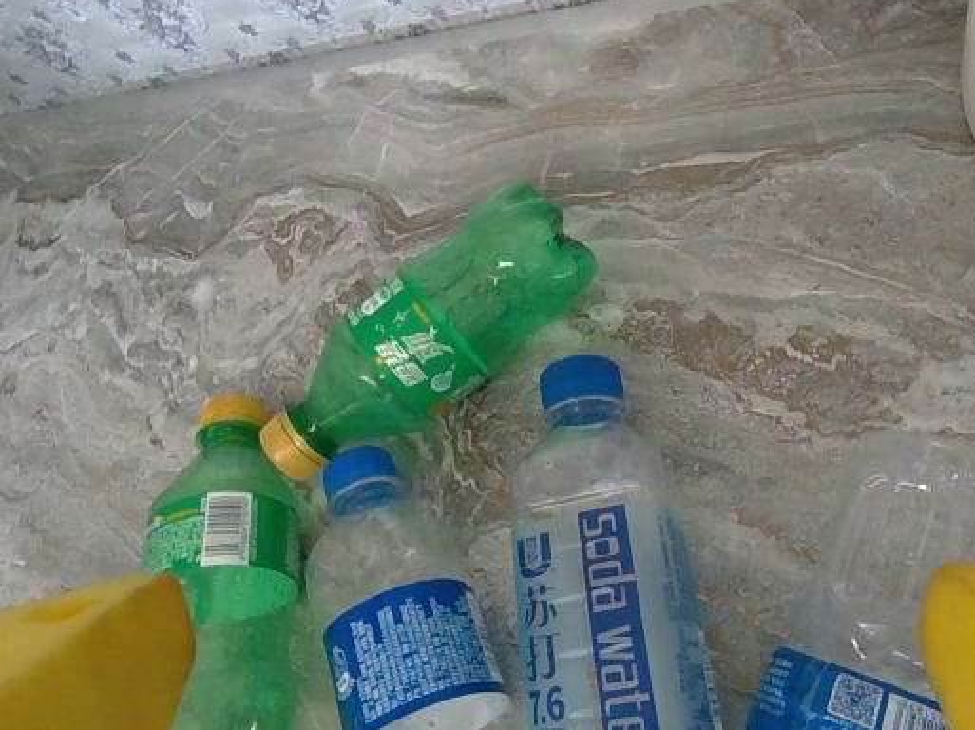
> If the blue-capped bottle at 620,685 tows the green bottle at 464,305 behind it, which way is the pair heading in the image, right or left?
right
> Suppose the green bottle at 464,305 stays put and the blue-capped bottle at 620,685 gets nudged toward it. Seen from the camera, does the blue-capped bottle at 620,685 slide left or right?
left
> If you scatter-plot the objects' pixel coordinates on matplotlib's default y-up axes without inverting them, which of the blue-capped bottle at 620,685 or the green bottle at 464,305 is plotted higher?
the blue-capped bottle
